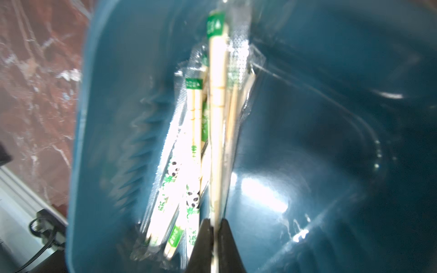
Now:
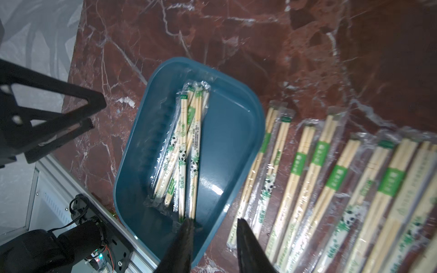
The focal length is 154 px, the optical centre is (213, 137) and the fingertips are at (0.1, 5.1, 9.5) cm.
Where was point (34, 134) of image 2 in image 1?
out of view
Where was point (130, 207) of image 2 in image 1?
[106, 270]
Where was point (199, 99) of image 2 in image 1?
[233, 92]
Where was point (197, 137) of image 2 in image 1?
[224, 171]
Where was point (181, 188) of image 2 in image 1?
[191, 246]
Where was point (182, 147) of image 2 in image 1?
[192, 186]
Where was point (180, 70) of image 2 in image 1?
[183, 12]
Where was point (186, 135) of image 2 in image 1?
[200, 164]
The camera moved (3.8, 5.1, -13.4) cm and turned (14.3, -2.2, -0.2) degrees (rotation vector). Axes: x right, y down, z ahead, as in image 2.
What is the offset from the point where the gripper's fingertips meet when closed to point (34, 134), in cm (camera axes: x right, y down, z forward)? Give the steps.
In image 1: out of view, so can't triangulate
Depth by eye ≈ 11.5 cm
Right of the camera = (x − centre x) × depth ÷ focal length = (34 − 213) × 11.5 ÷ 154 = -13.4 cm
Down from the camera = (y − centre y) × depth ÷ focal length = (134 − 137) × 11.5 ÷ 154 = -0.2 cm
From the fingertips = (right, down, depth) − fingertips = (-13.4, -0.2, 11.5) − (0.1, 5.1, 9.5) = (-13.5, -5.3, 2.0) cm
Would the fingertips close on that exact spot? no
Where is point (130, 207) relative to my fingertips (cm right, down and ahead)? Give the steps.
In image 1: (106, 270)
Lens distortion: small
Corrected for the turn = (106, 270) rotated by (-14.3, 2.2, 0.2) degrees = (82, 351)
Parallax in y = 351 − 207 = 144 px
Pixels from centre = 351 − 137 = 214 px
Depth = (focal length × move down − pixels from centre × move ahead) ÷ parallax = (154 × 5.1 − 214 × (-13.4)) ÷ 144 = (785.4 − (-2867.6)) ÷ 144 = 3653 ÷ 144 = 25.4 cm
Right of the camera ≈ -13.8 cm
Down from the camera ≈ 10.9 cm
From the fingertips = (right, down, depth) − fingertips = (-13.8, 10.9, 25.4) − (0.1, 5.1, 9.5) = (-13.9, 5.8, 15.9) cm
Would the fingertips close on that exact spot? no
